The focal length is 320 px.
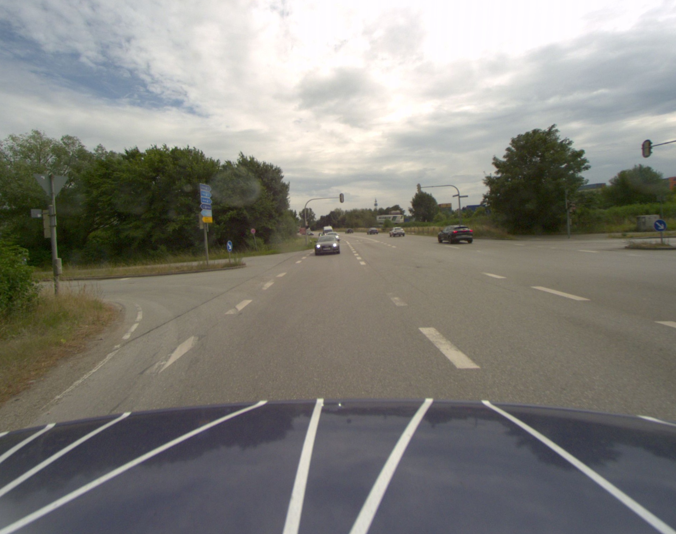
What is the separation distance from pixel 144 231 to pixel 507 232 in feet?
108

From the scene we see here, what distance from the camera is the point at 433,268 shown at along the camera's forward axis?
41.8ft

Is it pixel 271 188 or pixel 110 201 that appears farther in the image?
pixel 271 188

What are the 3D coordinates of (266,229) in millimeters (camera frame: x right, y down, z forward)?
(-8299, -4308, 36332)

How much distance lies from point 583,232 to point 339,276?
2937 cm

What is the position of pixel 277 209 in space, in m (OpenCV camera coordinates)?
(-7.28, -6.81, 37.54)

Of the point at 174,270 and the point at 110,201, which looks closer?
the point at 174,270

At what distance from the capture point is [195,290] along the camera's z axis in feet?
37.0

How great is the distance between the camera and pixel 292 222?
60408 millimetres

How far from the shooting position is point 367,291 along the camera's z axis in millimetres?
8720

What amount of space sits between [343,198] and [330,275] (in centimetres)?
2413

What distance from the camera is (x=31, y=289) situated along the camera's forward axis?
6849mm

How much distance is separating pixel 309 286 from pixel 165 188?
2489 centimetres

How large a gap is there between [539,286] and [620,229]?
1223 inches

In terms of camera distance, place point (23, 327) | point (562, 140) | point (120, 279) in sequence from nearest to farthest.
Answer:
point (23, 327) < point (120, 279) < point (562, 140)

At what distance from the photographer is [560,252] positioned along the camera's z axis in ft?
54.3

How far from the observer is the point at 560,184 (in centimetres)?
2926

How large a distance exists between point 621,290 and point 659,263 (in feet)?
19.5

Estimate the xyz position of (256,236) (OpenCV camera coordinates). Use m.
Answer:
(-8.80, -3.31, 33.69)

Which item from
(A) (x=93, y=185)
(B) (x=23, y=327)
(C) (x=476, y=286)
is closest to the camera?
(B) (x=23, y=327)

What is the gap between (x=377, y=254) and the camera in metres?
20.5

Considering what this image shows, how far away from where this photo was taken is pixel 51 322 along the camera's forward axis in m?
6.32

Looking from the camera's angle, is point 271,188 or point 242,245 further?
point 271,188
